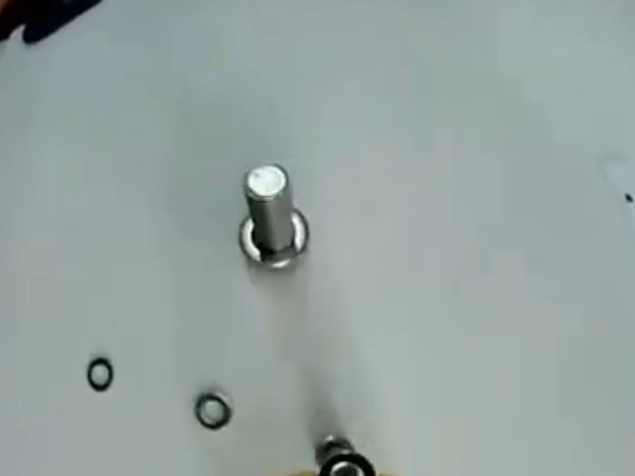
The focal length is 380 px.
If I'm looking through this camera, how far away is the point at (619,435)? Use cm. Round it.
16 cm
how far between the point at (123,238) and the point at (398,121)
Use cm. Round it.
19 cm
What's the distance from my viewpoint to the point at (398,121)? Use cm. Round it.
25 cm
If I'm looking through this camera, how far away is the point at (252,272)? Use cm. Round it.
20 cm
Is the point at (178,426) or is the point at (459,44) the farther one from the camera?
the point at (459,44)
